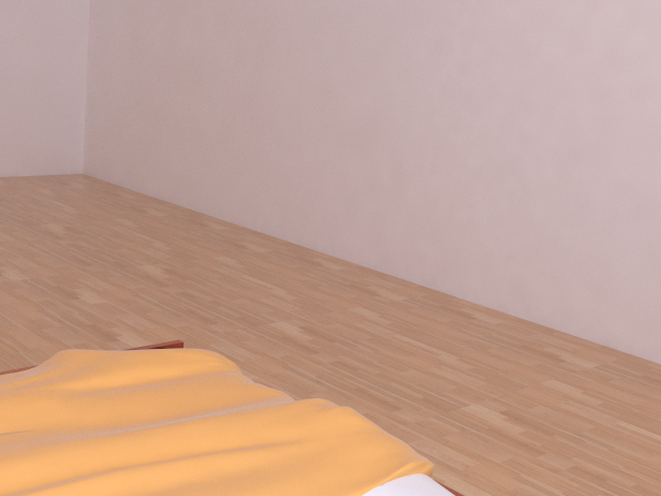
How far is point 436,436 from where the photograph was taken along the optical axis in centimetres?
238

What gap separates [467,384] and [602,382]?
0.44 m

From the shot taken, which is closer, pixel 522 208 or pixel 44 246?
pixel 522 208

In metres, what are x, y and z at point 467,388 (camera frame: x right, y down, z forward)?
(0.39, 0.40, 2.73)

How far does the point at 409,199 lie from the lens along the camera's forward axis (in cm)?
383

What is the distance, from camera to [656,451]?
2413 mm

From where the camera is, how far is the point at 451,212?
12.1 ft

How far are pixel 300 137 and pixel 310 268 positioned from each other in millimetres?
679

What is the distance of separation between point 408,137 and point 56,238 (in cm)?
156

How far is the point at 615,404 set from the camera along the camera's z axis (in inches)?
107

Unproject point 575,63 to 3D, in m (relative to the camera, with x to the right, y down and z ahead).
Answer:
(0.83, -0.62, 3.22)

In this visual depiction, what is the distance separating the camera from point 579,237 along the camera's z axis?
328 cm

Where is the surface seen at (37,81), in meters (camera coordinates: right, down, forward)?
(-1.70, -0.96, 5.41)

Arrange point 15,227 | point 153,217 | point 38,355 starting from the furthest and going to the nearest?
point 153,217
point 15,227
point 38,355

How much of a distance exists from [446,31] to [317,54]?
733 millimetres

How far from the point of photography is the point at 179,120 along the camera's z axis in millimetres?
4952

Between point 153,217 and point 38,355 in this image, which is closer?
point 38,355

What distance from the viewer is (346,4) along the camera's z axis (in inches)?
157

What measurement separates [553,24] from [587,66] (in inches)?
8.0

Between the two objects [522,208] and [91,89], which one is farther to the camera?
[91,89]

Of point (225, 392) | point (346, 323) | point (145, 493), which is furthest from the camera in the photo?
point (346, 323)

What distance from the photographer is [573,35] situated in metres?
3.22

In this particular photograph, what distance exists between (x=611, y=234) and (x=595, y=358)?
0.41 metres
